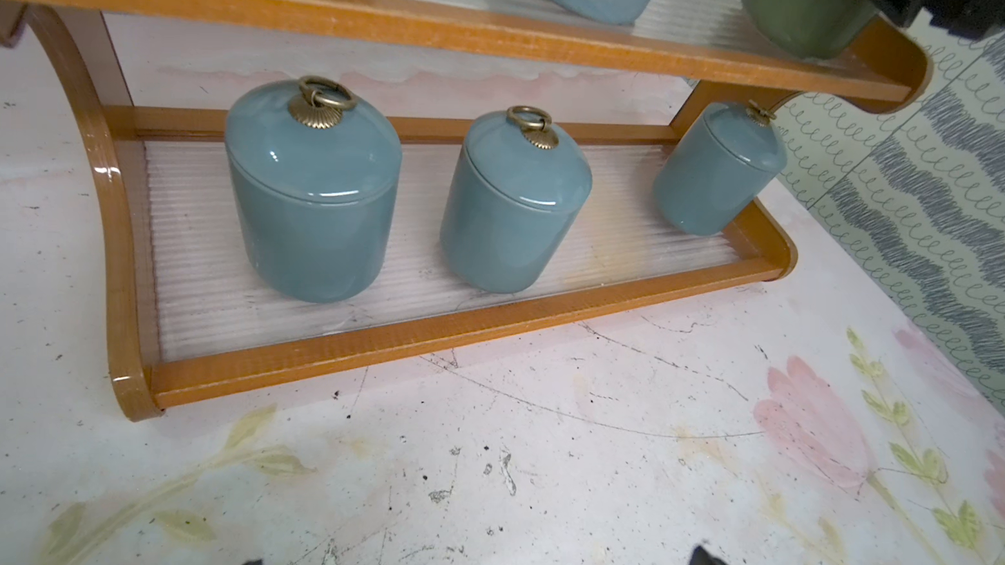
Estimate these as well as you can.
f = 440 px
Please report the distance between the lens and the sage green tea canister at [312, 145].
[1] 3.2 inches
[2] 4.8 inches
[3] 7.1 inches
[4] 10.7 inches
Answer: 3
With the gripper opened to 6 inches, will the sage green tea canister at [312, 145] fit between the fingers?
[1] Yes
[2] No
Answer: 1
